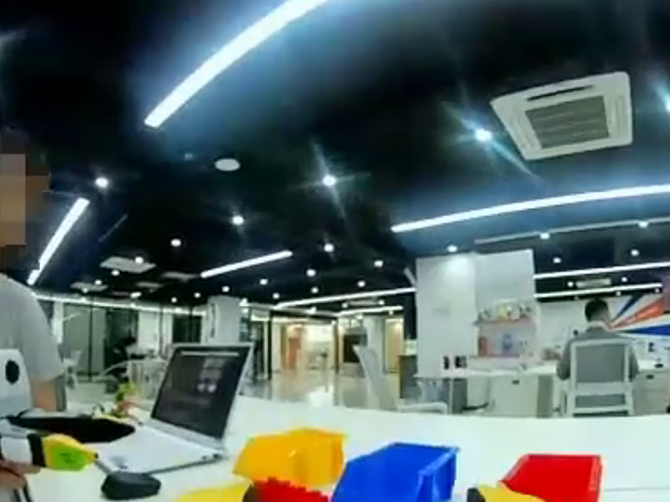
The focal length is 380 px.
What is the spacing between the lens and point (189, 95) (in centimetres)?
229.6

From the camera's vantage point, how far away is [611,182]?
10.418 feet

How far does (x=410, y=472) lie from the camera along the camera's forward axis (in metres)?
0.50

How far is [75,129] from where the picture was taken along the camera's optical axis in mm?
2694

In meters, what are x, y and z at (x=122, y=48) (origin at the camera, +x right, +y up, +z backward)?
(-1.403, 1.396, -1.986)

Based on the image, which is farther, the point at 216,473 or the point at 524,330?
the point at 524,330

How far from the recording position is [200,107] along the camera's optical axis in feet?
8.92

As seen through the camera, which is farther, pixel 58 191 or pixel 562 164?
pixel 58 191

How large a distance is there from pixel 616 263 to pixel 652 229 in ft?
2.93

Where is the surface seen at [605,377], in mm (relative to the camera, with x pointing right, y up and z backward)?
(1852, -802, -2025)

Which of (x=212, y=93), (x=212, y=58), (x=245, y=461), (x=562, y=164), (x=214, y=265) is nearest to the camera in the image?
(x=245, y=461)

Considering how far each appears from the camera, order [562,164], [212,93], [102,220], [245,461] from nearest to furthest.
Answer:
[245,461] < [212,93] < [562,164] < [102,220]

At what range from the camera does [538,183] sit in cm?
350.6

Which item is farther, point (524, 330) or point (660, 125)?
point (524, 330)

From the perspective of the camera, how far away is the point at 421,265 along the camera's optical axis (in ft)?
18.69

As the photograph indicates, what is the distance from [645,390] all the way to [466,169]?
8.253ft

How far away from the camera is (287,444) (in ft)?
2.02

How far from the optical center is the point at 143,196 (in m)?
3.92

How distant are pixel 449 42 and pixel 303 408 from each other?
7.159ft

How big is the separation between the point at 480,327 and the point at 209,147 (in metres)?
3.38

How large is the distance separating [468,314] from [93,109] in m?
5.01

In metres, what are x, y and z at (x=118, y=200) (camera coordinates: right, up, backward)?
(-2.508, 0.672, -3.924)

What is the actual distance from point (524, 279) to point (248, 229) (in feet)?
11.16
